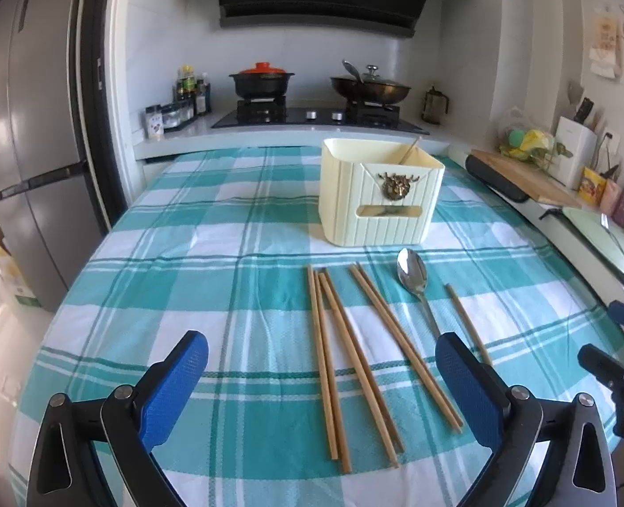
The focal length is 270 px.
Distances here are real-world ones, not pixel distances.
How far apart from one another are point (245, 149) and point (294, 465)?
0.760m

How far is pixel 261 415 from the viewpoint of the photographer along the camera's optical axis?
194 mm

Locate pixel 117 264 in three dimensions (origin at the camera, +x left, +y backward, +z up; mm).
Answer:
(290, -332, -16)

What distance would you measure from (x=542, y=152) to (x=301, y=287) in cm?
98.7

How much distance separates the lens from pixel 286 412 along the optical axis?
198 mm

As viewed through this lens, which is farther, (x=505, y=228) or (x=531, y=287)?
(x=505, y=228)

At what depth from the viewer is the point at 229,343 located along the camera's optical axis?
25.1cm

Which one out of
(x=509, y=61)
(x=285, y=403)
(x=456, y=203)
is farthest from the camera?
(x=509, y=61)

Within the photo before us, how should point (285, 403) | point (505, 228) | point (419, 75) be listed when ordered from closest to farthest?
point (285, 403)
point (505, 228)
point (419, 75)

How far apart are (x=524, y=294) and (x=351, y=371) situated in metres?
0.291

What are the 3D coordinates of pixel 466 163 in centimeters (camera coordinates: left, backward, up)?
(-45.6, -68.6, 26.9)

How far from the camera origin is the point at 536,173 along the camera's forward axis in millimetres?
591

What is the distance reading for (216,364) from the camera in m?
0.230

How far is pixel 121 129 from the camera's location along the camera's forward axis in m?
0.603

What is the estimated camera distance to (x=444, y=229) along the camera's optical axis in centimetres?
43.7

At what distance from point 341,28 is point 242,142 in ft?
2.769

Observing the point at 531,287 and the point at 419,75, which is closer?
the point at 531,287

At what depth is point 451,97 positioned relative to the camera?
3.338 feet

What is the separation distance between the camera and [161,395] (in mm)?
69

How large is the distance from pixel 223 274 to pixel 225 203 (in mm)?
196

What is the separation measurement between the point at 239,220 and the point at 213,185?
17.4 cm

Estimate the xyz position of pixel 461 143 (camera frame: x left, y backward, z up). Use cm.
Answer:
(-54.2, -83.4, 40.4)

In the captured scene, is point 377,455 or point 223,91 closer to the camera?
point 377,455
